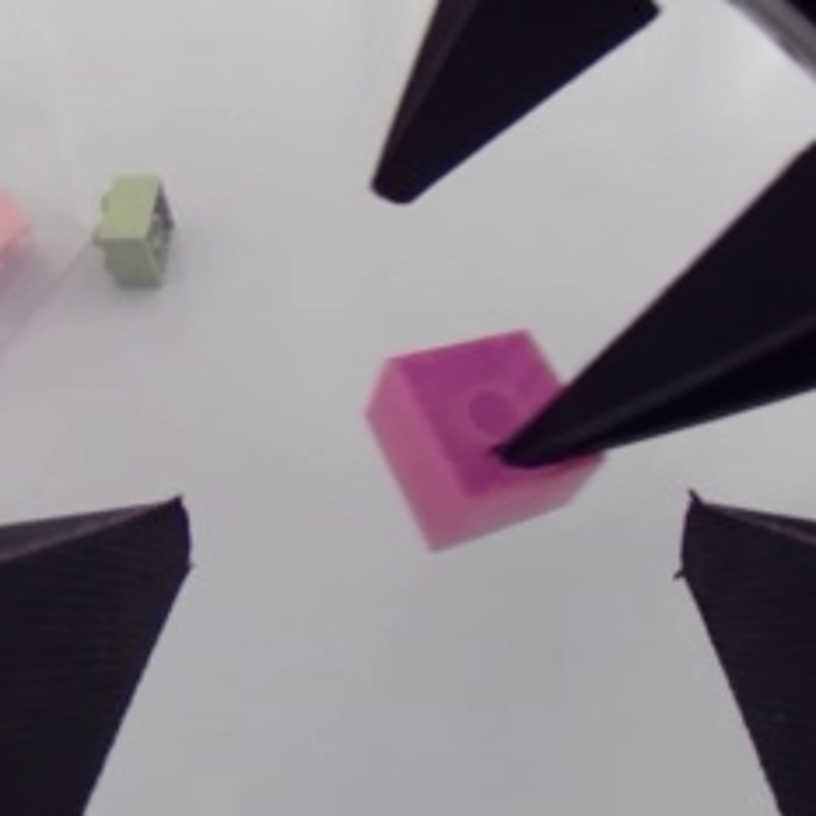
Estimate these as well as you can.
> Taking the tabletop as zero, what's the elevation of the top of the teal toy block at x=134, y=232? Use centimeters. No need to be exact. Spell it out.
three centimetres
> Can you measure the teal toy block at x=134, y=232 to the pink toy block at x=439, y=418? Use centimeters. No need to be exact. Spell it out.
eighteen centimetres
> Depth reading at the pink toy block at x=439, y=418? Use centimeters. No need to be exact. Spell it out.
fourteen centimetres
